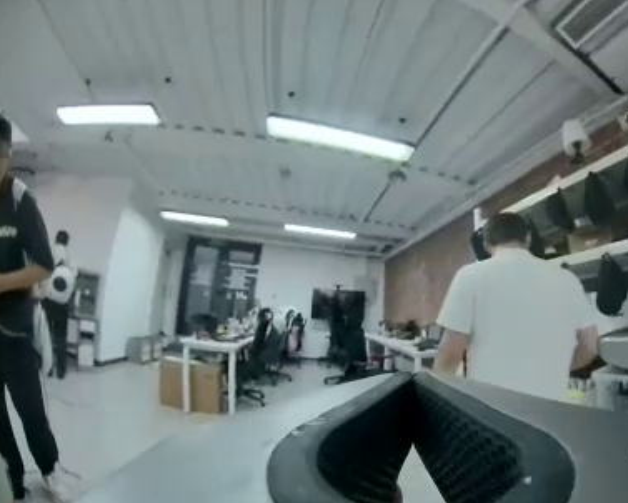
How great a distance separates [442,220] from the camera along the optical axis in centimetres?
315.7

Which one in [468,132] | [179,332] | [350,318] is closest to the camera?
[468,132]

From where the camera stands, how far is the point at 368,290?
17.324ft

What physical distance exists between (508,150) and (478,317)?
2397mm

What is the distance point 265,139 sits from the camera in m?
2.693

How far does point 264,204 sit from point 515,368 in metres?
4.356

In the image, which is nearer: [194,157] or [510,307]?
[510,307]

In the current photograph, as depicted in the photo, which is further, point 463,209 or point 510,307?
point 463,209

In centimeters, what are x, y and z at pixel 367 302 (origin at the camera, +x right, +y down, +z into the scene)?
(107.9, 108.0, 521.4)

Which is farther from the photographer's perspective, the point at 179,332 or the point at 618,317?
the point at 179,332

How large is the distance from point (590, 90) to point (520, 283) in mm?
2039

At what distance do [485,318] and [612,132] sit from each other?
73.07 inches

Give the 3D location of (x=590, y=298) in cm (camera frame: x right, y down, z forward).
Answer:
(120.0, 23.2, 67.4)

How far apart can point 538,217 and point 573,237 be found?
0.440 m

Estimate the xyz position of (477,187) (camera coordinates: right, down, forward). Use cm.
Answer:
(182.2, -76.7, 243.1)

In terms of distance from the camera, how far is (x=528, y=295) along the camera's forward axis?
0.535 m

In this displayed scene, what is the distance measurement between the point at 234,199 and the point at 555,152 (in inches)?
177.47

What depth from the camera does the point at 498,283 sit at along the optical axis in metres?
0.582

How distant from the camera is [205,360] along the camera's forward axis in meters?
3.157

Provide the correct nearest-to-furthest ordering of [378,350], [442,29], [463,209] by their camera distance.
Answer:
[442,29] < [463,209] < [378,350]

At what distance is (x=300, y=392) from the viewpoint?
3.339m

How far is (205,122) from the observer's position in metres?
2.547

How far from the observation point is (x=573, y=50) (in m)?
0.717
